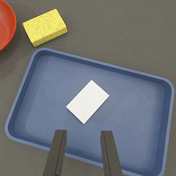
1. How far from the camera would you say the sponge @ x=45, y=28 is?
approximately 29.3 centimetres
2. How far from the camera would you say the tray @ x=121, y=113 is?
approximately 27.6 centimetres
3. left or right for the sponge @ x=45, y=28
left
